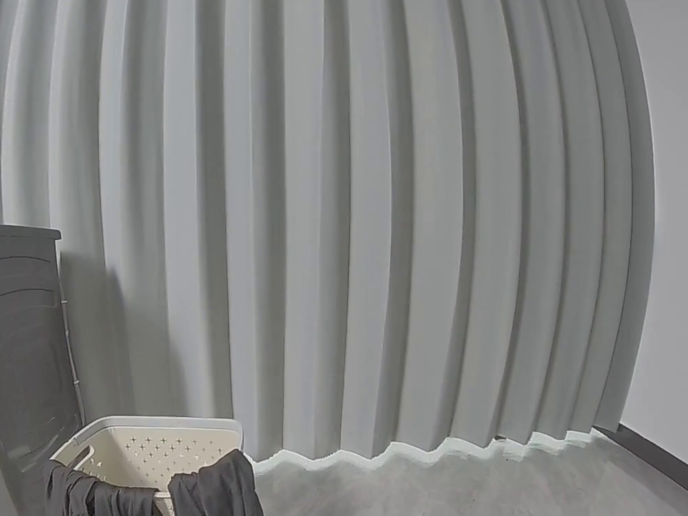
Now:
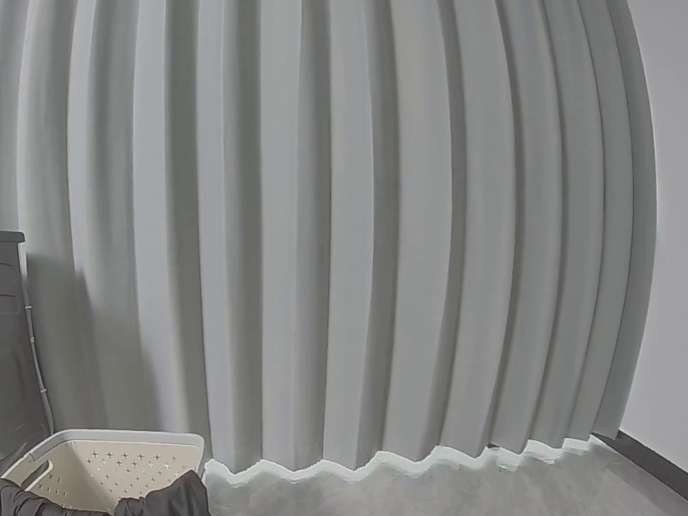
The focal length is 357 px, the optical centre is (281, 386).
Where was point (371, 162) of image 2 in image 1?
[388, 170]
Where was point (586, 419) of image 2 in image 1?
[588, 412]
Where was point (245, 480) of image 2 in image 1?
[267, 468]
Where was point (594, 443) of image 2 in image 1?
[595, 436]
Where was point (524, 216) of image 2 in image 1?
[529, 220]
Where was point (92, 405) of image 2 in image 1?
[121, 397]
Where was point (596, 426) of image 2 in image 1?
[597, 419]
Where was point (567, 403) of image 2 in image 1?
[569, 397]
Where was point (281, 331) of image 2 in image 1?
[303, 326]
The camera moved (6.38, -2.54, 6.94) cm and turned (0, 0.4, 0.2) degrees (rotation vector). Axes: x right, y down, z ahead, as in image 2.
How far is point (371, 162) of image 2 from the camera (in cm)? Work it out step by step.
Match in image 1: (388, 170)
Lens distortion: too large to triangulate
Depth by eye ≈ 89.1 cm
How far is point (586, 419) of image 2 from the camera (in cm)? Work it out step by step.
Match in image 1: (588, 412)
Lens distortion: too large to triangulate
Depth by eye ≈ 123.1 cm
